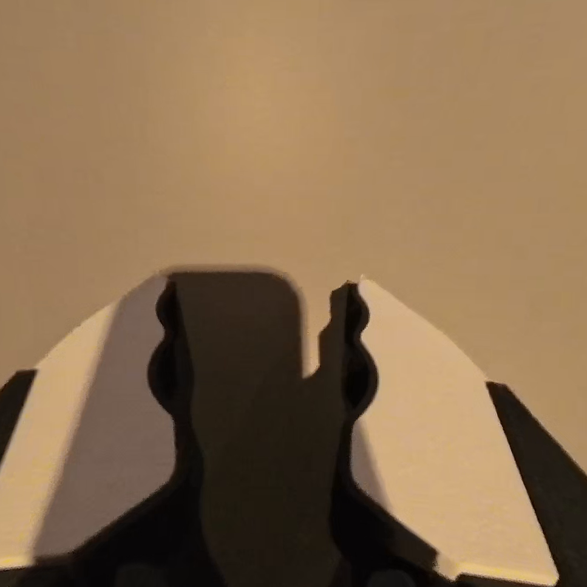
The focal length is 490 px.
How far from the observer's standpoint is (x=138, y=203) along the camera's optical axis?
0.16m

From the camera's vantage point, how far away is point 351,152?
0.531 ft

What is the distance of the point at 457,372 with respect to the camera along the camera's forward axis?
0.10 meters

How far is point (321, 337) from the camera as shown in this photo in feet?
0.48

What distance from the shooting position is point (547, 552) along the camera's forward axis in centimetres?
6.6

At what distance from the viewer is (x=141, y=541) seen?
0.218 ft

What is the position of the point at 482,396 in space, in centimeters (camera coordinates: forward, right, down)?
(9.2, 3.4, 1.9)

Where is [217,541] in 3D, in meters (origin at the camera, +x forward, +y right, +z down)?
(0.131, -0.022, 0.069)

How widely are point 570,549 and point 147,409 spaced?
0.07 metres

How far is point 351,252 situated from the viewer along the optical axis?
0.15 m

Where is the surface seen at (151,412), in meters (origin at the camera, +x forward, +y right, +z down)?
(0.081, -0.025, 0.020)

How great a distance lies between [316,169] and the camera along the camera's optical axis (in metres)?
0.16

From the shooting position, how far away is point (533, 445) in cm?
8.2

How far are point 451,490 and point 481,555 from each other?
0.01m
